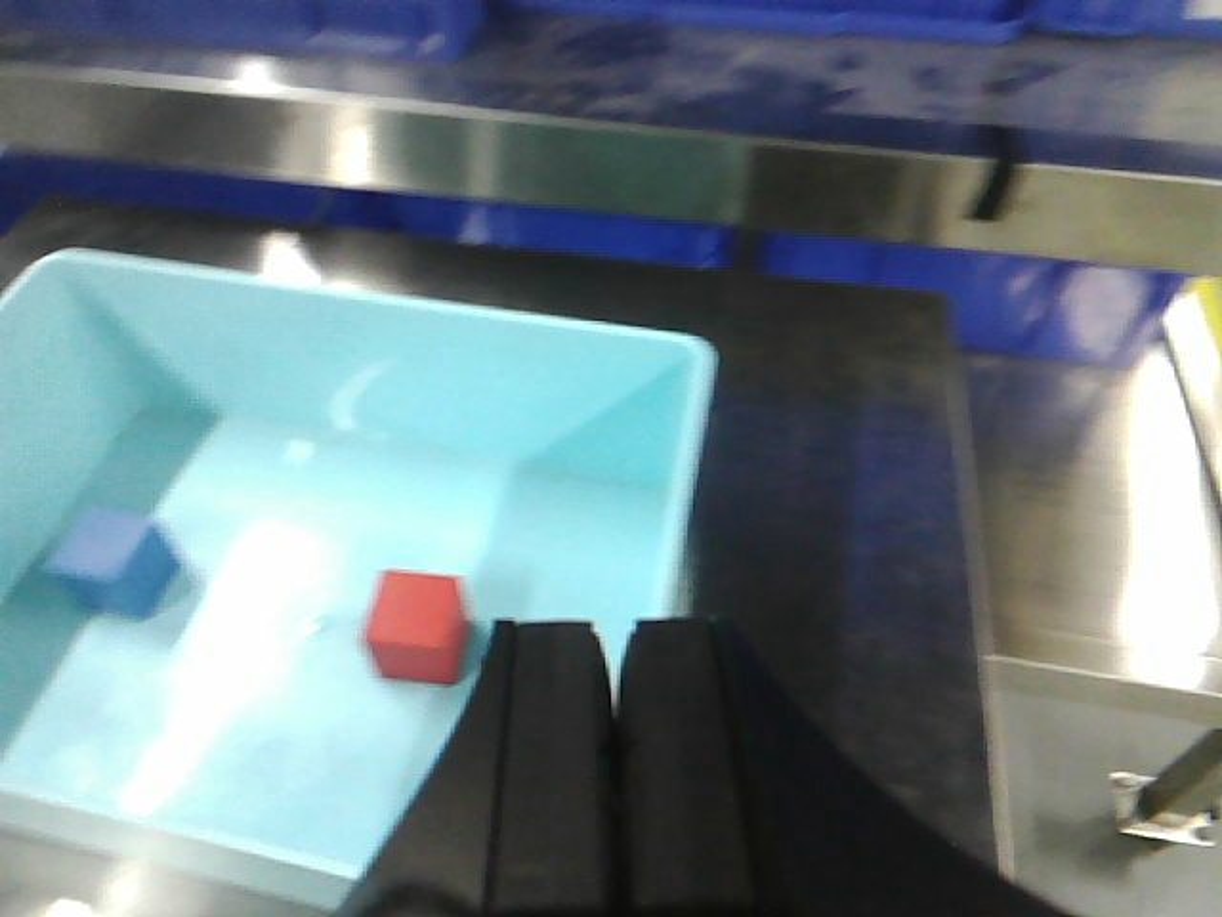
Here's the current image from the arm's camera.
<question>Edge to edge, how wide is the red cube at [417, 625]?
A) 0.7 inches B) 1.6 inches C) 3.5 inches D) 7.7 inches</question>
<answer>B</answer>
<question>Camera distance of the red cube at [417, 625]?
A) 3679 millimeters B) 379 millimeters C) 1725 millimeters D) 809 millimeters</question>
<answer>B</answer>
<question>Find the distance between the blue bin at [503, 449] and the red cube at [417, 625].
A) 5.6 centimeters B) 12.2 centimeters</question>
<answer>B</answer>
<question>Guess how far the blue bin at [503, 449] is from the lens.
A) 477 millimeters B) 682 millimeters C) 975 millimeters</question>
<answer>A</answer>
